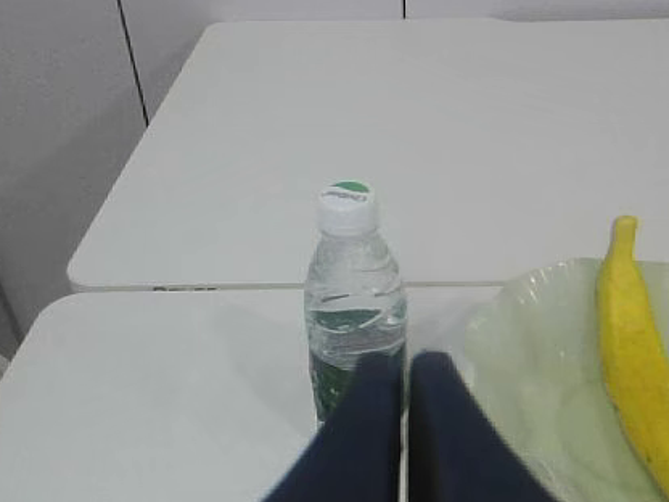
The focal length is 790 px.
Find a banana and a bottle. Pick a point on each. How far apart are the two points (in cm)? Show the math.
Banana: at (668, 436), depth ≈ 44.5 cm
Bottle: at (352, 283), depth ≈ 42.4 cm
Gap in the image plane ≈ 19.6 cm
Depth gap = 44.5 - 42.4 = 2.1 cm
Straight-line distance = √(gap in the image plane² + depth gap²) = √(19.6² + 2.1²) = 19.7 cm
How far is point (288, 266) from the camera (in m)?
0.653
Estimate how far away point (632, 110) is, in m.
0.866
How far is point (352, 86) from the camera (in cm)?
93.9
